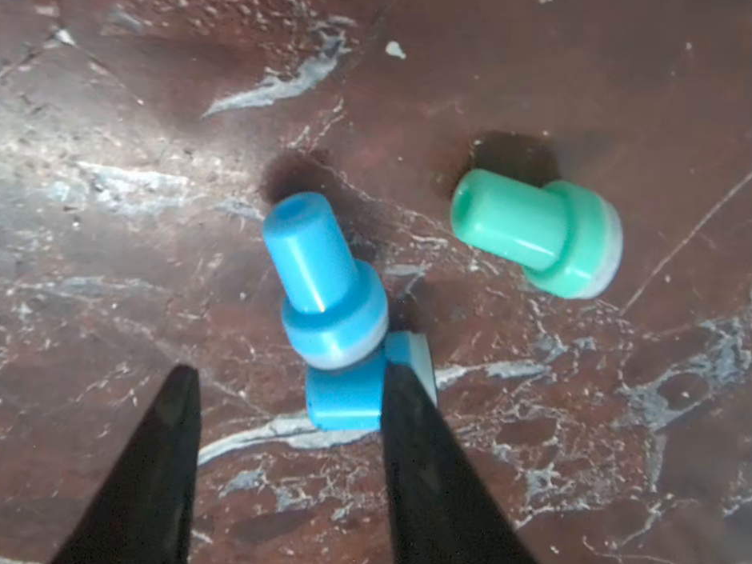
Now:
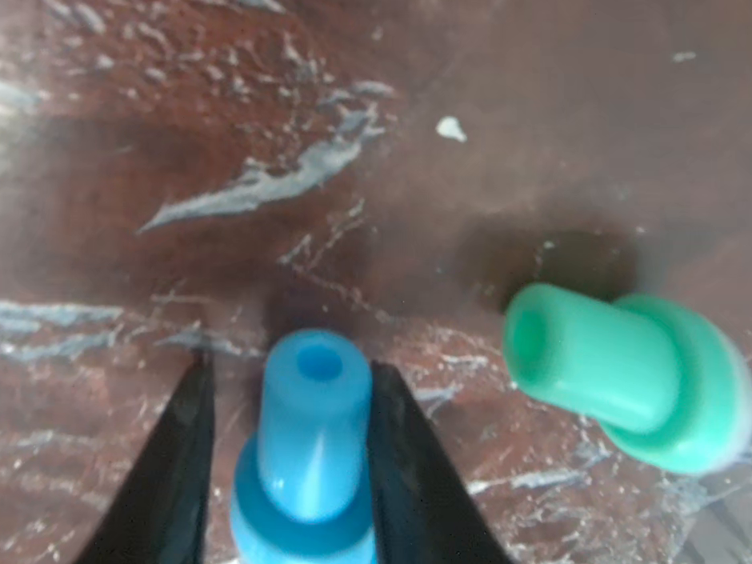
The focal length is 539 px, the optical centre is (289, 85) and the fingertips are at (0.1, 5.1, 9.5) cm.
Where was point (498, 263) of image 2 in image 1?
[442, 156]
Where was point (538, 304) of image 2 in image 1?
[469, 180]
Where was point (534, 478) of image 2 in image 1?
[505, 368]
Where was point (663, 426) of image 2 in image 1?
[557, 261]
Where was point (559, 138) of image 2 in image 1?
[470, 58]
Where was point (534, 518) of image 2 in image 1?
[513, 413]
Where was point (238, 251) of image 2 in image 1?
[263, 137]
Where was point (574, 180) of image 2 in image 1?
[486, 90]
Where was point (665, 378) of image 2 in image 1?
[558, 227]
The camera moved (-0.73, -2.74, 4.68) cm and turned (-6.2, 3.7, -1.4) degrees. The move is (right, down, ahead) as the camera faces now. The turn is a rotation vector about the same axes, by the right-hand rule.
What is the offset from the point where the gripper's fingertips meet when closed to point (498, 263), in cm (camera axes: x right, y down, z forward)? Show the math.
Match in image 1: (442, 156)
Lens distortion: small
Without the rotation = (442, 156) rotated by (6.2, -3.7, 1.4) degrees = (403, 100)
Parallax in y = 100 − 263 = -163 px
Pixels from centre = 100 − 85 = 15 px
Depth = (focal length × move down − pixels from centre × move ahead) ÷ parallax = (539 × (-2.74) − 15 × 4.68) ÷ (-163) = (-1476.86 − 70.2) ÷ (-163) = -1547.06 ÷ (-163) = 9.5 cm
Right of the camera ≈ 3.7 cm
Down from the camera ≈ 2.9 cm
Offset = (right, down, depth) − fingertips = (3.7, 2.9, 9.5) − (0.1, 5.1, 9.5) = (3.6, -2.2, 0.0) cm
If I closed now, would that point be between the fingertips? no
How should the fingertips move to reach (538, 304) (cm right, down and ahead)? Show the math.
Match in image 1: (469, 180)
Lens distortion: small
Without the rotation = (469, 180) rotated by (6.2, -3.7, 1.4) degrees = (427, 123)
Parallax in y = 123 − 304 = -181 px
Pixels from centre = 123 − 85 = 38 px
Depth = (focal length × move down − pixels from centre × move ahead) ÷ parallax = (539 × (-2.74) − 38 × 4.68) ÷ (-181) = (-1476.86 − 177.84) ÷ (-181) = -1654.7 ÷ (-181) = 9.1 cm
Right of the camera ≈ 4.3 cm
Down from the camera ≈ 3.5 cm
Offset = (right, down, depth) − fingertips = (4.3, 3.5, 9.1) − (0.1, 5.1, 9.5) = (4.2, -1.6, -0.4) cm
If I closed now, would that point be between the fingertips? maybe
